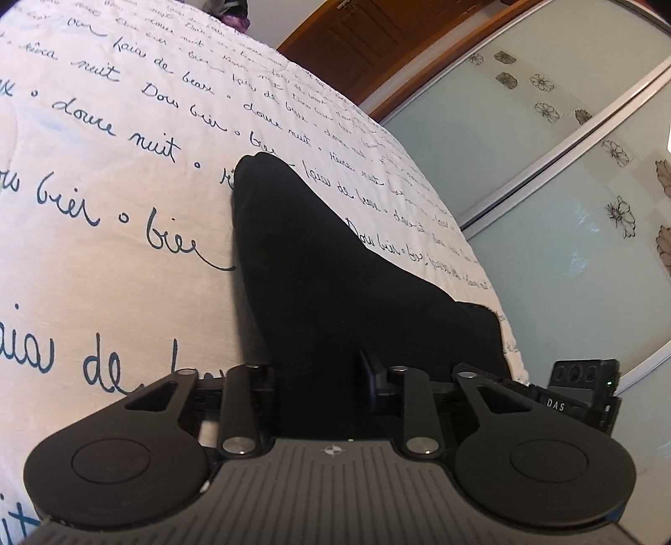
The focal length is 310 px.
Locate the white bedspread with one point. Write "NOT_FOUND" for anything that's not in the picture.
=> <126, 201>
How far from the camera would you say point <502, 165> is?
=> Point <502, 165> has a depth from the camera of 0.954 meters.
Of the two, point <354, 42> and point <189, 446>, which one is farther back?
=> Comparing point <189, 446> and point <354, 42>, the more distant object is point <354, 42>.
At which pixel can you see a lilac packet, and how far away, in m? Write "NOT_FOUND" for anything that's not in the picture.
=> NOT_FOUND
